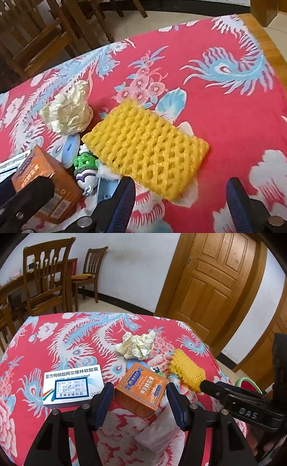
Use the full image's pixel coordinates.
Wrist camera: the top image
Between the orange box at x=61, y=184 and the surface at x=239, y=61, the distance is 20.8 centimetres.
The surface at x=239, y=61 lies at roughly 20.0 centimetres from the camera.
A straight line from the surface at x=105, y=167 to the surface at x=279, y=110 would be 15.0 centimetres long.
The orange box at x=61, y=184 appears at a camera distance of 15.2 centimetres.
